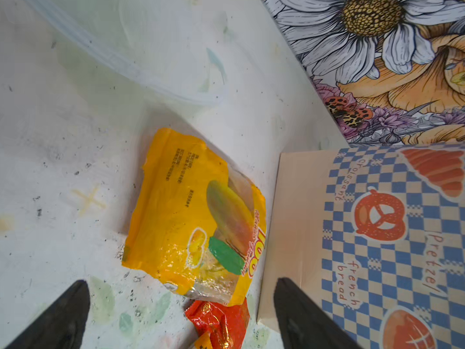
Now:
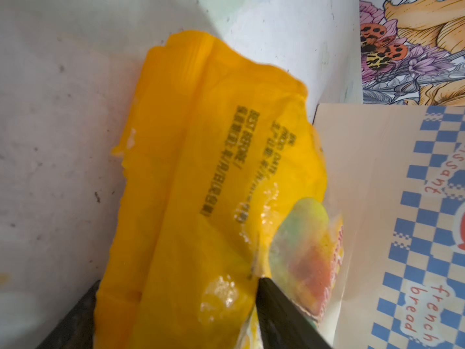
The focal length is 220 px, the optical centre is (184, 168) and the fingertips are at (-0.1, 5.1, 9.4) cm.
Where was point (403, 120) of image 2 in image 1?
[324, 158]
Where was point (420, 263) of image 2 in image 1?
[339, 247]
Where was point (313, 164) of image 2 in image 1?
[212, 166]
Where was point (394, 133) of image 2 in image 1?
[319, 167]
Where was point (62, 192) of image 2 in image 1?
[123, 181]
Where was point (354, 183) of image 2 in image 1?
[301, 202]
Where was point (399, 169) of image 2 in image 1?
[321, 188]
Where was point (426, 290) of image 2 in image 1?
[346, 266]
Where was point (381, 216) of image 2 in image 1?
[315, 220]
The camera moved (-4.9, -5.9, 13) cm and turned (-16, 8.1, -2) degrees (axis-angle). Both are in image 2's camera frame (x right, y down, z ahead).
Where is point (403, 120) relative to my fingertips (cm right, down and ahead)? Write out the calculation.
In image 1: (324, 158)
Lens distortion: small
Corrected for the turn = (324, 158) rotated by (16, -8.1, 2) degrees = (290, 102)
Parallax in x = 290 - 403 = -113 px
Pixels from centre = 290 - 184 = 106 px
Depth = (focal length * move right - pixels from centre * move ahead) / parallax = (220 * (-4.9) - 106 * 13) / (-113) = (-1078 - 1378) / (-113) = -2456 / (-113) = 21.7 cm
Right of the camera ~ 21.7 cm
Down from the camera ~ -4.4 cm
From the fingertips = (right, down, depth) - fingertips = (21.7, -4.4, 21.7) - (-0.1, 5.1, 9.4) = (21.8, -9.5, 12.3) cm
Would closing now pinch that exact spot? no
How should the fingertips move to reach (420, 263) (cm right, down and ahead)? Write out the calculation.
In image 1: (339, 247)
Lens distortion: small
Corrected for the turn = (339, 247) rotated by (16, -8.1, 2) degrees = (288, 183)
Parallax in x = 288 - 420 = -132 px
Pixels from centre = 288 - 184 = 104 px
Depth = (focal length * move right - pixels from centre * move ahead) / parallax = (220 * (-4.9) - 104 * 13) / (-132) = (-1078 - 1352) / (-132) = -2430 / (-132) = 18.4 cm
Right of the camera ~ 19.9 cm
Down from the camera ~ 7.5 cm
From the fingertips = (right, down, depth) - fingertips = (19.9, 7.5, 18.4) - (-0.1, 5.1, 9.4) = (20.0, 2.4, 9.0) cm
Would closing now pinch that exact spot? no
